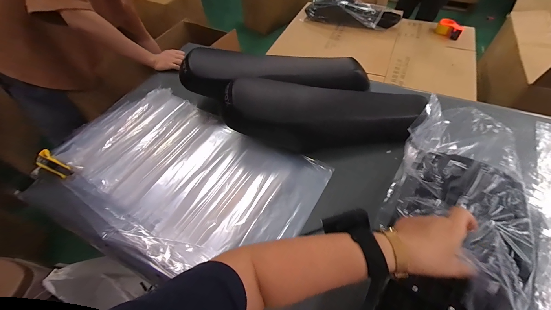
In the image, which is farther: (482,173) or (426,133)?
(426,133)

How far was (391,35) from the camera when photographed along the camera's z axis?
1419 mm

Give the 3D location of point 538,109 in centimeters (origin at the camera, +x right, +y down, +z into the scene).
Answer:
(135.9, -23.3, 123.6)

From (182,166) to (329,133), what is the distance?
0.414 m

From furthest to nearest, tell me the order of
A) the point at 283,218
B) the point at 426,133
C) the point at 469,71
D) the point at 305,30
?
the point at 305,30, the point at 469,71, the point at 426,133, the point at 283,218

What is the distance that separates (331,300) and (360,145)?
40.0cm

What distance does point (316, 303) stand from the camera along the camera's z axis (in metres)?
0.429

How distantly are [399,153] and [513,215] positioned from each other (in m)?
0.262

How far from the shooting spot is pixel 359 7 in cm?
142.7

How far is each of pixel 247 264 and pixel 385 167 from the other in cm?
49.9

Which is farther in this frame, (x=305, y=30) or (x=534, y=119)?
(x=305, y=30)

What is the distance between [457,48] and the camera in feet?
4.257

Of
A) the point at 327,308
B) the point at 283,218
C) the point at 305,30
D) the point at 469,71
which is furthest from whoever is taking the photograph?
the point at 305,30

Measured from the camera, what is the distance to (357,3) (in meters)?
1.456

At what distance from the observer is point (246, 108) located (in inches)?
23.09

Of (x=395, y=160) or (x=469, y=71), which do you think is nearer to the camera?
(x=395, y=160)

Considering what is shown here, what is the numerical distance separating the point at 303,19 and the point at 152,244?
1592mm

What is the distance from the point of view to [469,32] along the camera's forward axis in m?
1.342

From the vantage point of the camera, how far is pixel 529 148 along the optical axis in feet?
2.044

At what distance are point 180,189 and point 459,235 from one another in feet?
1.862

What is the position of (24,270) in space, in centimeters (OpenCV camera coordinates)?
(-90.2, 41.4, 86.0)

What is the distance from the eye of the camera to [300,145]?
663 mm

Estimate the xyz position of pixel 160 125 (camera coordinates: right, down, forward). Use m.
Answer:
(-0.355, -0.091, 0.736)
